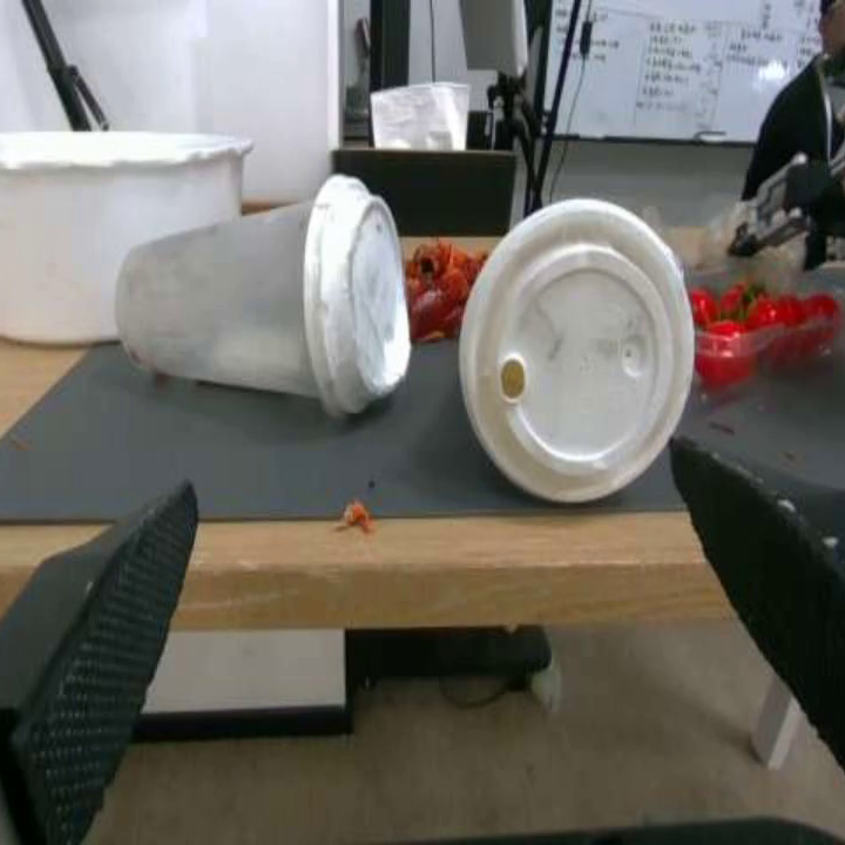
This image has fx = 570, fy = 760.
Based on the photo, the length of the frosted cup at (283, 301) is estimated at fifteen centimetres.
The camera is separated from the frosted cup at (283, 301) by twenty-six centimetres.
